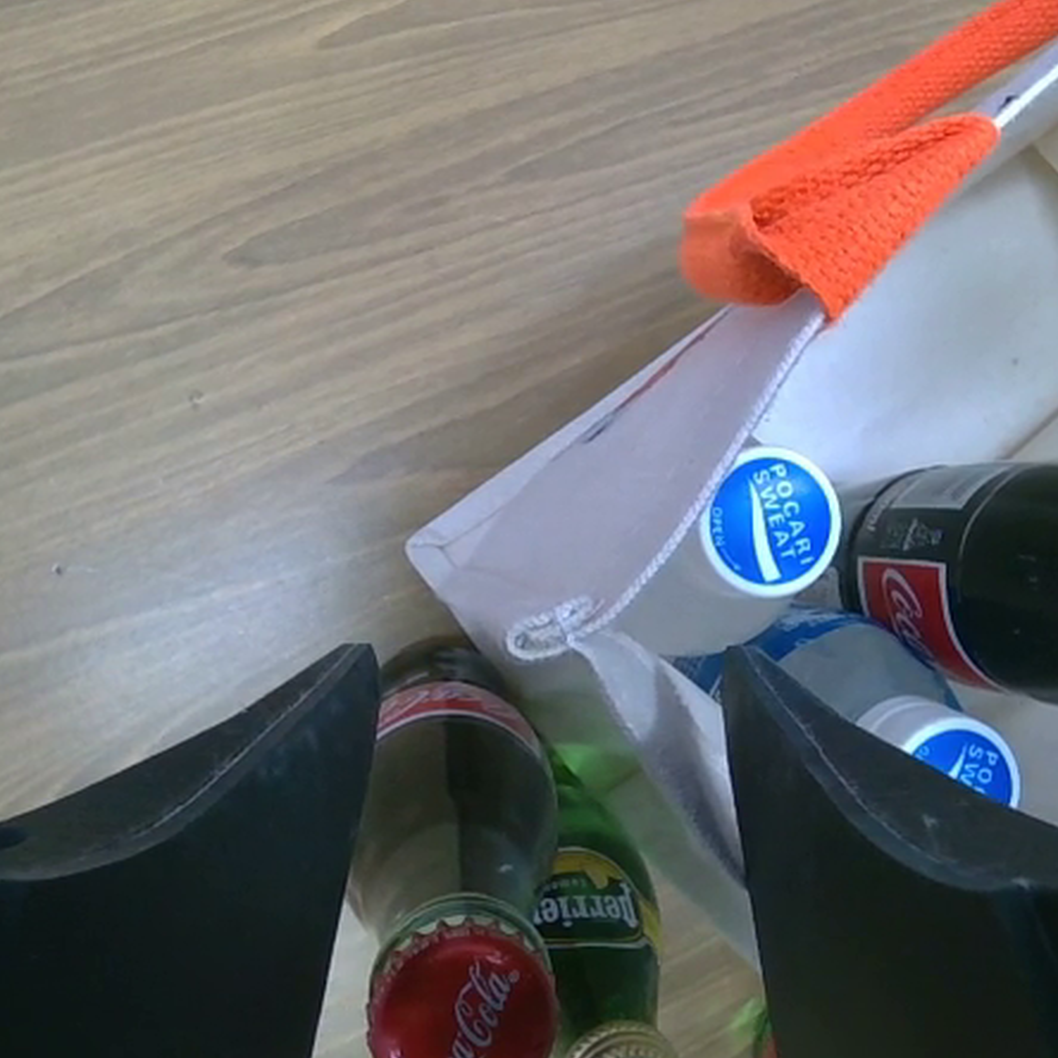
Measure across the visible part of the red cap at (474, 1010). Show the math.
Physical size ≈ 2.7 cm
Opposite edges: (370, 1010), (556, 1010)
Size in the image = 556 - 370 = 186 px
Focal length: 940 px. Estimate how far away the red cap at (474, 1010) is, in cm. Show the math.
Depth = focal length * physical size / size in the image = 940 * 2.7 / 186 = 13.6 cm
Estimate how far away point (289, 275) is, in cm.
36.2
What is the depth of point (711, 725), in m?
0.130
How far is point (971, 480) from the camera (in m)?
0.241
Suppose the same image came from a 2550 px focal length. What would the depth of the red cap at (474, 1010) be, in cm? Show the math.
Depth = focal length * physical size / size in the image = 2550 * 2.7 / 186 = 37.0 cm
